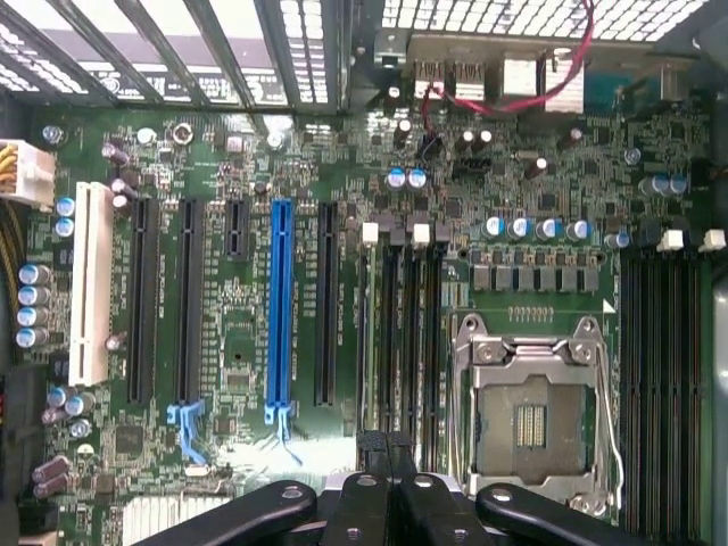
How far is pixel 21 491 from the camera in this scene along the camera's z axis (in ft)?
0.60

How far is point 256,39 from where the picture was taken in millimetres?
148

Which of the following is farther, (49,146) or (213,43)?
(49,146)

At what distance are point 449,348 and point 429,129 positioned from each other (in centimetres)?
9.8

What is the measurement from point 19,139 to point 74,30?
0.268 ft

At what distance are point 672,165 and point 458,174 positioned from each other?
4.25 inches

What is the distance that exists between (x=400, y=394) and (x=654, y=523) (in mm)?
135

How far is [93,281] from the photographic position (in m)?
0.19

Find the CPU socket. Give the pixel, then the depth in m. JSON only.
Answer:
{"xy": [529, 421], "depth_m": 0.207}

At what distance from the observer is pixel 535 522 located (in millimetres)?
84

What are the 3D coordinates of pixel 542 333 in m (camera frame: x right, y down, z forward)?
(0.085, 0.026, 0.211)

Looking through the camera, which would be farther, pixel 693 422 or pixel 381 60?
pixel 693 422

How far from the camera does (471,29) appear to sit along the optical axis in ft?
0.57

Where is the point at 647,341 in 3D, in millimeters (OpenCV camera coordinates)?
(135, 30, 211)

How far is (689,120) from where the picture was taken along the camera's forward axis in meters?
0.22

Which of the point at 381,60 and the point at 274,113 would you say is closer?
the point at 381,60

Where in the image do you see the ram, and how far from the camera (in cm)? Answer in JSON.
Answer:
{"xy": [366, 331], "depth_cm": 20.5}

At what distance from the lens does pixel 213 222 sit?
205mm

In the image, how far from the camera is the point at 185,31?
0.14 m
